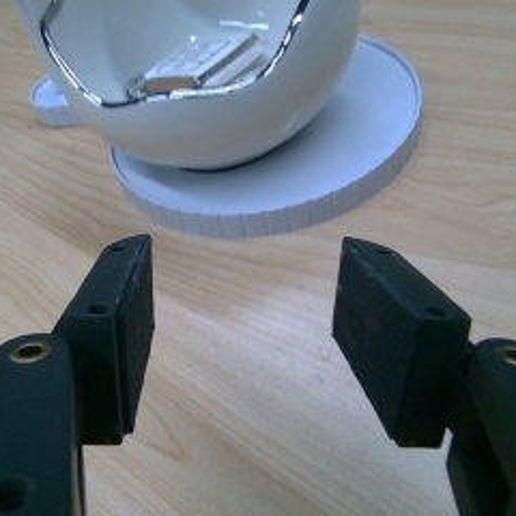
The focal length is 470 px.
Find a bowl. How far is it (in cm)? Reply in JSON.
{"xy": [216, 102], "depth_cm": 17.0}
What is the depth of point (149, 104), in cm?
17.4
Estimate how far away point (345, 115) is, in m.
0.232
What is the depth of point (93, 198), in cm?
25.7
